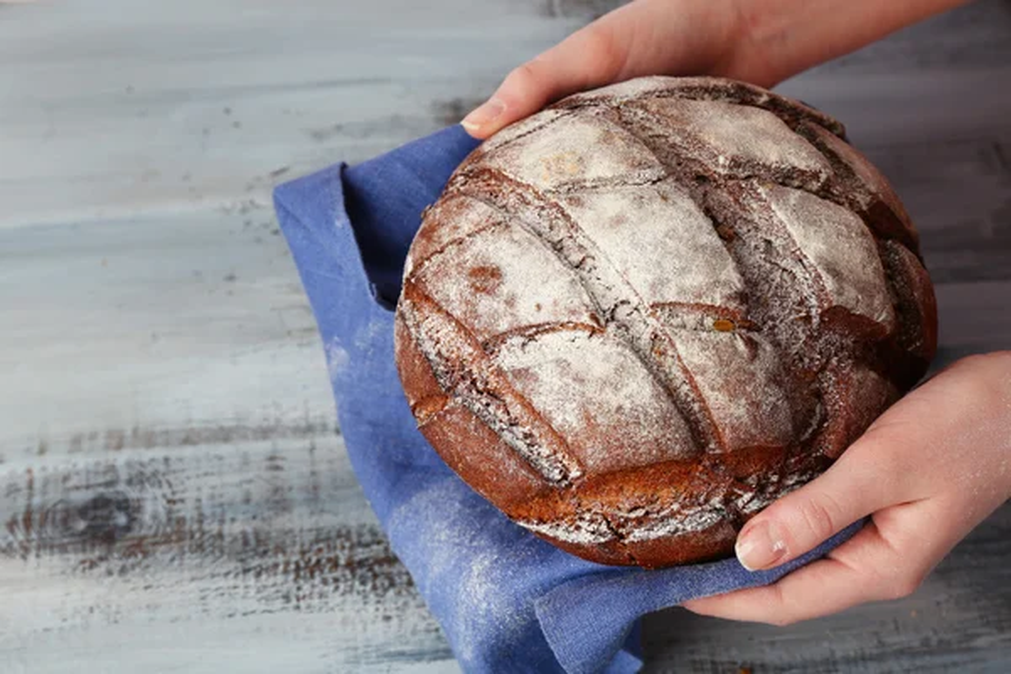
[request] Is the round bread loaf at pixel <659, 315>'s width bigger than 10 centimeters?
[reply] yep
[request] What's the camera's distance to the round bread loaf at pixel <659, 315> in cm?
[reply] about 56.4 centimeters
